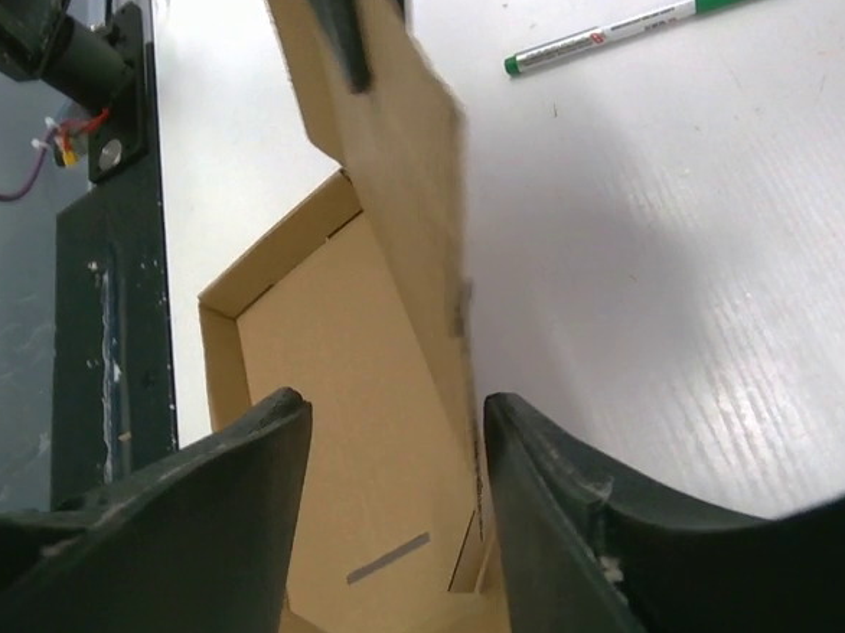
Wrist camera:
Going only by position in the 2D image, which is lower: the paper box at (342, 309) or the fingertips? the fingertips
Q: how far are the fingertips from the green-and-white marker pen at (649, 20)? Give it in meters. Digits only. 0.264
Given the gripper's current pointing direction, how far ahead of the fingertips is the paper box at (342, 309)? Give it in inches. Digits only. 6.0
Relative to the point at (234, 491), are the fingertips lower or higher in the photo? higher
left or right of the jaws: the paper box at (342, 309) left
